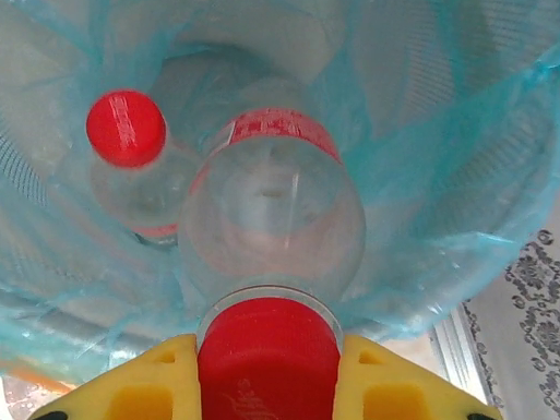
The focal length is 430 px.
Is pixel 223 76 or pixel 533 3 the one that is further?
pixel 223 76

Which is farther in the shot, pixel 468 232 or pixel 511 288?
pixel 511 288

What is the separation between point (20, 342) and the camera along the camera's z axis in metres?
0.116

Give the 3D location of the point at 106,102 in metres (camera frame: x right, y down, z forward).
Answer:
(-0.064, -0.040, 0.156)

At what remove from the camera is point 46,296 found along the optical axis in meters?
0.124

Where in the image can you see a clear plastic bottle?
[272,208]

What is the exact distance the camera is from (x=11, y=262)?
0.126 metres

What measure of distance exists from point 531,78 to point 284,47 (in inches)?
6.86

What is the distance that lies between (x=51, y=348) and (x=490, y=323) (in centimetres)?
45.1

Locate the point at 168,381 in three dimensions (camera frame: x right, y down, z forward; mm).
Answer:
(-19, 29, 73)

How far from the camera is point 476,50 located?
0.200 m

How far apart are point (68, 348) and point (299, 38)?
24.8 centimetres

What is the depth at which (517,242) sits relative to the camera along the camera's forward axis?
0.141 meters

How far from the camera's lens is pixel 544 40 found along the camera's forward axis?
16.8 cm

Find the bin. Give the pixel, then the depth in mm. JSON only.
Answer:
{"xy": [528, 99], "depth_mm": 165}

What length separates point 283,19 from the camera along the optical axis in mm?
288

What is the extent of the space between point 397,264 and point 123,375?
0.106 m

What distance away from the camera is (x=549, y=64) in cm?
16.3

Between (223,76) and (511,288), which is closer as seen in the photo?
(223,76)
